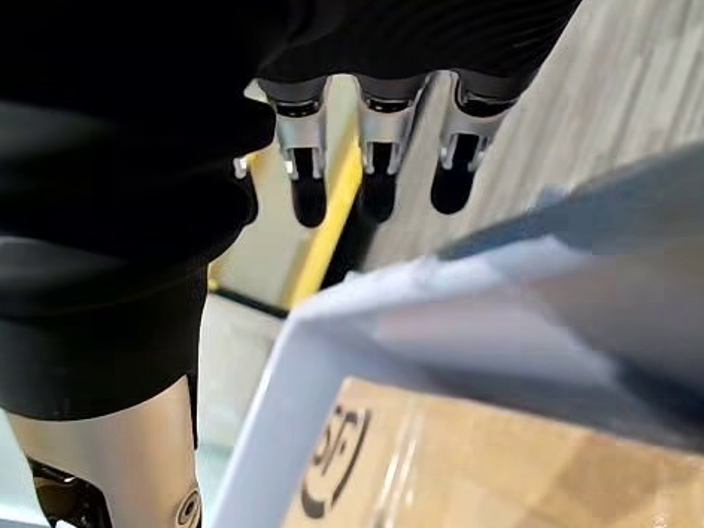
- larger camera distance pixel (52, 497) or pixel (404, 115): Pixel (404, 115).
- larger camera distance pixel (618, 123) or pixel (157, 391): Pixel (618, 123).
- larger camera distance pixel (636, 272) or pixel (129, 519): Pixel (636, 272).
